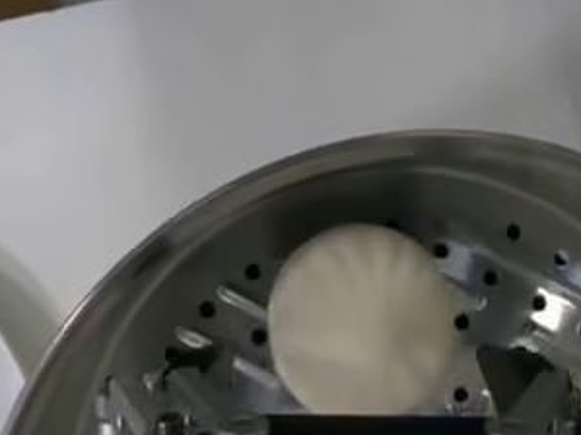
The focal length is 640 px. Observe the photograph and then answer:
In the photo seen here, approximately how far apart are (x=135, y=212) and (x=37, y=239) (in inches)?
2.50

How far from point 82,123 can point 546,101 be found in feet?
1.032

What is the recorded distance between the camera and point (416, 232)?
272mm

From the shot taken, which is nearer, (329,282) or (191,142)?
(329,282)

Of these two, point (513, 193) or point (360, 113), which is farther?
point (360, 113)

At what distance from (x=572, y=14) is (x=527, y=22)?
3.4cm

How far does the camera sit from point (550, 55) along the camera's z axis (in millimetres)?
434

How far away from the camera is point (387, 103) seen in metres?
0.428

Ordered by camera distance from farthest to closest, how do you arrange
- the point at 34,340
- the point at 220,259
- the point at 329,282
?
1. the point at 34,340
2. the point at 220,259
3. the point at 329,282

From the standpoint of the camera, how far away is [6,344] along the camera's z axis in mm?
386

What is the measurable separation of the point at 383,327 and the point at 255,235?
0.231 feet

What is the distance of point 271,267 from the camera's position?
27.2cm

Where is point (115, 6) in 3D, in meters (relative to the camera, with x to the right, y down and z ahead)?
(-0.115, -0.139, 0.423)

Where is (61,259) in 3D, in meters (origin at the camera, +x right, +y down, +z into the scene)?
(-0.146, 0.027, 0.418)

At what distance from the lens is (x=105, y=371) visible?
0.268 meters

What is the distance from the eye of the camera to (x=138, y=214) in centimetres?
42.0

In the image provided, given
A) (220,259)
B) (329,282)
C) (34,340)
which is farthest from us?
(34,340)

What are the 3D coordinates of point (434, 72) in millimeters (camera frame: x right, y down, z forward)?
(99, -99, 430)

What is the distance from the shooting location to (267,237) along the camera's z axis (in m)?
0.271

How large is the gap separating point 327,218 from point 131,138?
0.199m

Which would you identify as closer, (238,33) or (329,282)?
(329,282)

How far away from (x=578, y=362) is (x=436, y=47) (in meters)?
0.242

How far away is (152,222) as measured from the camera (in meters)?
0.420
